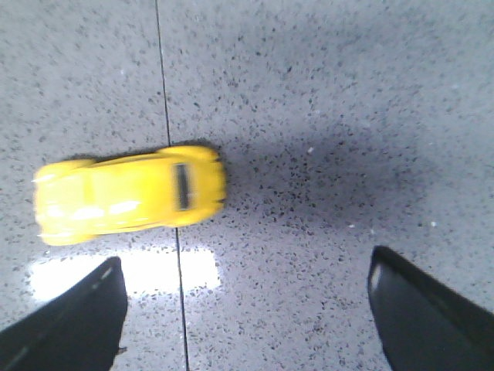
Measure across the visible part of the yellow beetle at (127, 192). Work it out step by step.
Real size ≈ 11.2 cm
Edges: (35, 208), (224, 177)
Size in the image = √((224 - 35)² + (208 - 177)²) = 192 px
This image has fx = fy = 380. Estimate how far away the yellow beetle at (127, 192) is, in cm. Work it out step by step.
Distance = focal length × real size / size in the image = 380 × 11.2 / 192 = 22.2 cm
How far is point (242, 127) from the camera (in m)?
0.242
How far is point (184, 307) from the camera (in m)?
0.241
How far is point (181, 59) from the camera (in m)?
0.239
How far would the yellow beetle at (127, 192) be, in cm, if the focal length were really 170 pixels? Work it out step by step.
Distance = focal length × real size / size in the image = 170 × 11.2 / 192 = 9.9 cm
